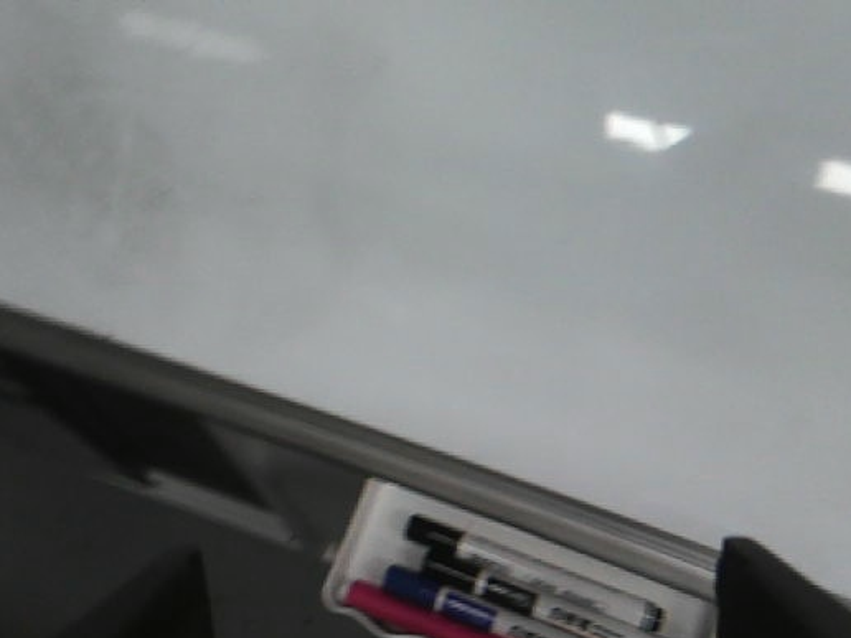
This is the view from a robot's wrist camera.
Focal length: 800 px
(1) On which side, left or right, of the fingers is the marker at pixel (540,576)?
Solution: Right.
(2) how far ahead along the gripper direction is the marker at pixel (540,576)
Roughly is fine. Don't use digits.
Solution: Twenty-seven centimetres.
